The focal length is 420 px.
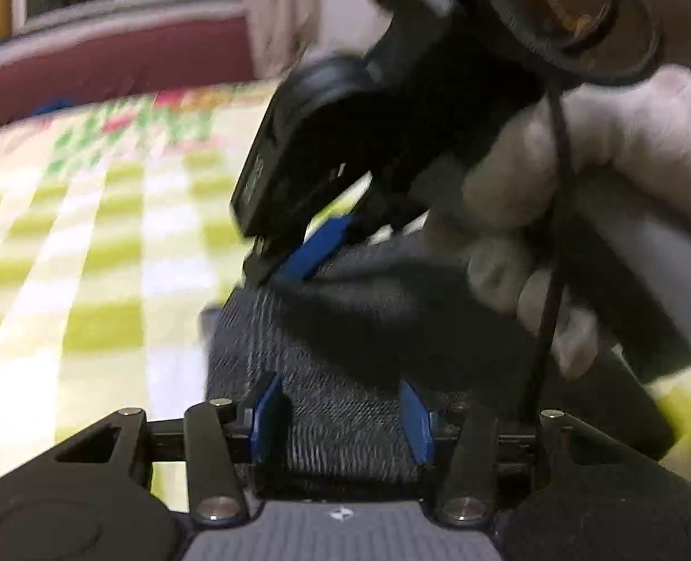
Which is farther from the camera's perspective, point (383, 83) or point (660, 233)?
point (383, 83)

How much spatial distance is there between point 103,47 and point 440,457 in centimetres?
228.0

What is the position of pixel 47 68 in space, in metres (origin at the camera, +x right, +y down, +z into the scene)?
(-1.487, -1.065, 1.485)

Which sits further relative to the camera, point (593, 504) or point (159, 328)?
point (159, 328)

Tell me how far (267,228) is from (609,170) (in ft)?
0.429

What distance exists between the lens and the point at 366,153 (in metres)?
0.138

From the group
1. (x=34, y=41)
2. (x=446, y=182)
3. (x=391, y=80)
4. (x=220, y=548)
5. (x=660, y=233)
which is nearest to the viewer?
(x=220, y=548)

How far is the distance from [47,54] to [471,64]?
2325mm

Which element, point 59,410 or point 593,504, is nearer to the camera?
point 593,504

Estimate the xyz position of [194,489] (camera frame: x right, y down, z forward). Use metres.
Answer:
(-0.026, 0.036, 0.062)

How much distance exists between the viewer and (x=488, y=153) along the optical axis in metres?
0.114

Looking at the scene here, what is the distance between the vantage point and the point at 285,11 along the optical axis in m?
1.806

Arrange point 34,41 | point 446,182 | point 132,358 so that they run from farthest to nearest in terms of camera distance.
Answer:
point 34,41, point 132,358, point 446,182

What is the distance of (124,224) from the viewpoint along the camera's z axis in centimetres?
39.0

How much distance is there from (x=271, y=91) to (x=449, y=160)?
3.441 ft

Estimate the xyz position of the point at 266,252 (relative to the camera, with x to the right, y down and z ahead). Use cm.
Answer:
(-3.8, -1.4, 19.8)

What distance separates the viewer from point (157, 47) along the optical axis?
169.0 cm

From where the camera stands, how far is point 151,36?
1.662 metres

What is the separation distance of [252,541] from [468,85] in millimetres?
120

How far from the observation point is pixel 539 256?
0.122 metres

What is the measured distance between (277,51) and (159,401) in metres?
2.109

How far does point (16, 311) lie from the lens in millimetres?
252

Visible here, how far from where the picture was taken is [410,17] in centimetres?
10.2
